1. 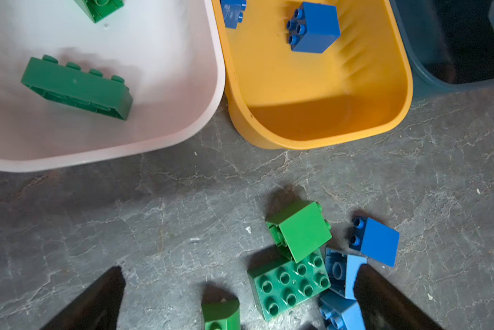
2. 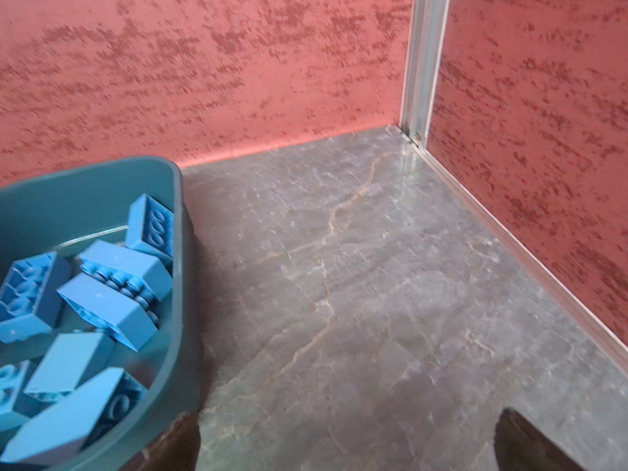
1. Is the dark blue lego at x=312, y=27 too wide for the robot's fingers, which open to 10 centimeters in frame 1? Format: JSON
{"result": false}
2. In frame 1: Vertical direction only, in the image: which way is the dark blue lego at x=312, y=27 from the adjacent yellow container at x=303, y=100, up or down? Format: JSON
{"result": "up"}
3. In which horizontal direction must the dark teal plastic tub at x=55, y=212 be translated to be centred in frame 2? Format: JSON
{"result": "right"}
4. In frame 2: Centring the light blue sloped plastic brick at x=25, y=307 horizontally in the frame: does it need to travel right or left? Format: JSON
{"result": "right"}
